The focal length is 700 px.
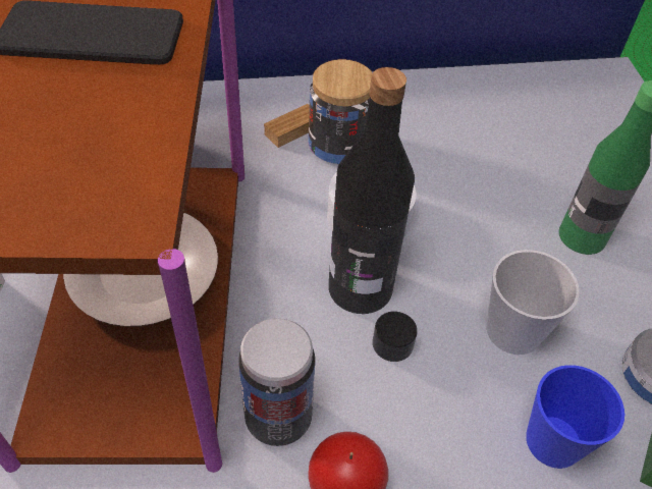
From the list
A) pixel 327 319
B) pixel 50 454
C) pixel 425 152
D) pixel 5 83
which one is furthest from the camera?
pixel 425 152

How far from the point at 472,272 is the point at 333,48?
0.444m

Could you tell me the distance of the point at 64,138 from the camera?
49.8cm

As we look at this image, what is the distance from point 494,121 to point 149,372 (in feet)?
1.992

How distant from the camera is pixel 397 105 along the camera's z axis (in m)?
0.603

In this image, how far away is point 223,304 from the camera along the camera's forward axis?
0.783 meters

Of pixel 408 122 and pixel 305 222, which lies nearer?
pixel 305 222

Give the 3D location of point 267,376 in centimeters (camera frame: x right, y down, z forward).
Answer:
(-5.0, 11.2, 59.6)

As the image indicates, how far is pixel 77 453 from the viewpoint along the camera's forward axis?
2.194 feet

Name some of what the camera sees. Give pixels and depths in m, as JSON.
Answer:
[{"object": "block", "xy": [287, 126], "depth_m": 0.969}, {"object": "jar", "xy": [277, 381], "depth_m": 0.597}, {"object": "bottle", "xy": [610, 179], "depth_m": 0.777}]

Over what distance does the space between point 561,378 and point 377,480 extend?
0.683 feet

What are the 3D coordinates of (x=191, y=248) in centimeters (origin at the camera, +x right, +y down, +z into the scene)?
(-15.7, 0.4, 82.0)

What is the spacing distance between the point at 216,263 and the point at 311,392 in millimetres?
217

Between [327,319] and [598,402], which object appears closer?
[598,402]

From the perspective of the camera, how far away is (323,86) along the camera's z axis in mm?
878

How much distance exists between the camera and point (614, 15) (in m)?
1.115

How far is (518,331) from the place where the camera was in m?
0.731

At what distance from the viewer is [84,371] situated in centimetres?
72.4
